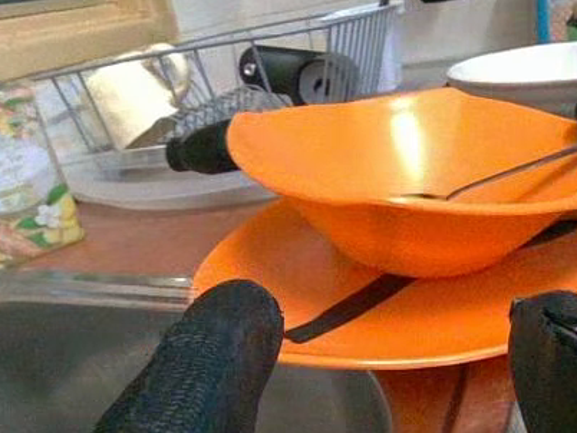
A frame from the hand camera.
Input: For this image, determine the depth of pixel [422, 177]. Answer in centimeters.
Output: 34.0 centimeters
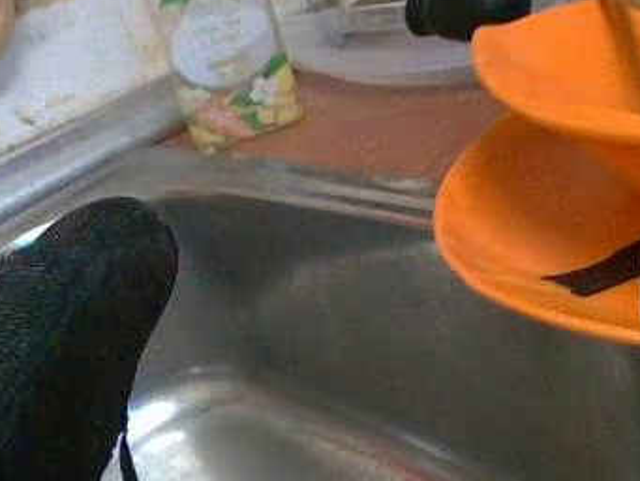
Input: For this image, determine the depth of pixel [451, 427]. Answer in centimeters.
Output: 37.6 centimeters
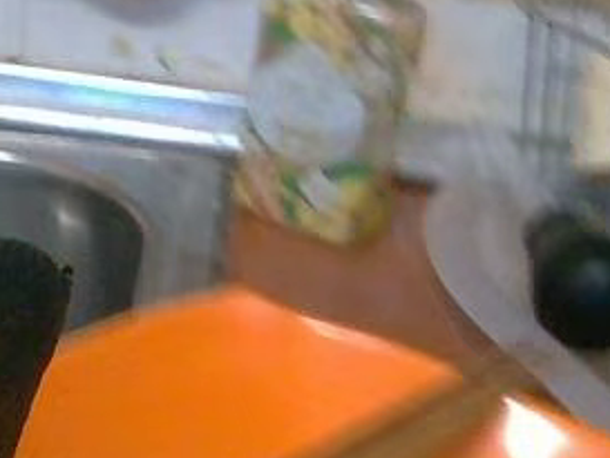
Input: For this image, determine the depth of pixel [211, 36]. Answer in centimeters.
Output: 54.9 centimeters
